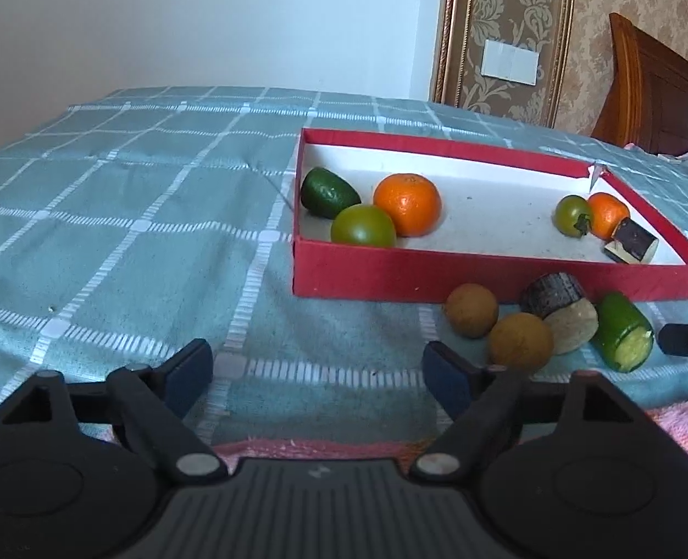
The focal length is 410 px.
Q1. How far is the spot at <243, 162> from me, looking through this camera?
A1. 13.6 in

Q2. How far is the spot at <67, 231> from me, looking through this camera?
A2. 9.1 in

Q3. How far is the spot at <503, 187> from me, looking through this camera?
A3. 14.1 in

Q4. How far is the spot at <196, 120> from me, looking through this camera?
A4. 17.8 in

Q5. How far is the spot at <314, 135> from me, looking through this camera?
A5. 13.3 in

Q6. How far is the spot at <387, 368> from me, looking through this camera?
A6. 6.9 in

